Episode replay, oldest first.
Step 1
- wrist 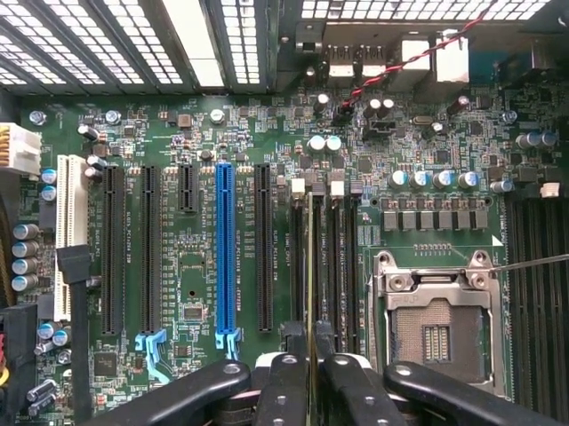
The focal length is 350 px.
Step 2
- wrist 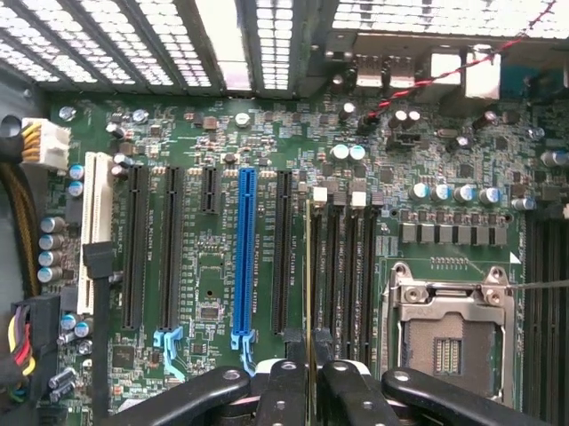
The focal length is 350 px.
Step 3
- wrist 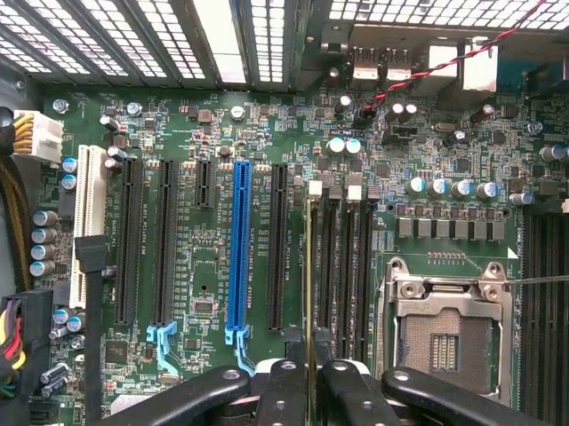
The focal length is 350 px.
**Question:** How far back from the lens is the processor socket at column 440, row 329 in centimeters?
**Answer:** 19.3 centimeters.

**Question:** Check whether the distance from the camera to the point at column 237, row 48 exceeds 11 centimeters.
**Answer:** Yes.

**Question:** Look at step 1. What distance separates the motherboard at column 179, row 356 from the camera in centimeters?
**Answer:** 19.1 centimeters.

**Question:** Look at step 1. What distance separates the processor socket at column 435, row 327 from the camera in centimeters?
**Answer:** 19.4 centimeters.

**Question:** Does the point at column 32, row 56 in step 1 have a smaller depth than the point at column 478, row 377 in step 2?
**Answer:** Yes.

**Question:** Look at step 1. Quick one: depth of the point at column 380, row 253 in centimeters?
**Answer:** 19.6 centimeters.

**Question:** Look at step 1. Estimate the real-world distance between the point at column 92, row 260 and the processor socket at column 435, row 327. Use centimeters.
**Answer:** 19.4 centimeters.

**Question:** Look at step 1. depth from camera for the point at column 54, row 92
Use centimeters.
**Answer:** 19.4 centimeters.

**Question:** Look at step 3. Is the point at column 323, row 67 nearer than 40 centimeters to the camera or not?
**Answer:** Yes.

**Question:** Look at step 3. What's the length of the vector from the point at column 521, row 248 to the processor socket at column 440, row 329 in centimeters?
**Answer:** 6.7 centimeters.

